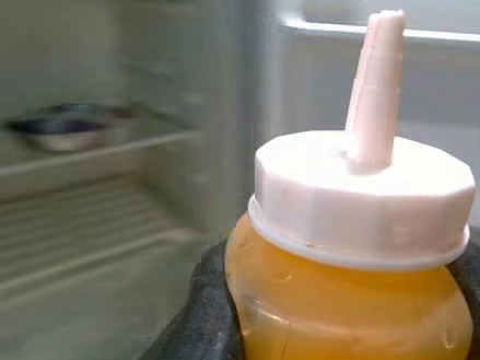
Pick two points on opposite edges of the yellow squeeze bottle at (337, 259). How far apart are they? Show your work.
Physical size ≈ 3.5 cm
Edge pixels: (226, 259), (453, 259)
Size in the image = 453 − 226 = 227 px
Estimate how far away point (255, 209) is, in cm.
6.7
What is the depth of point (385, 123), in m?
0.062
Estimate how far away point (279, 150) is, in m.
0.069
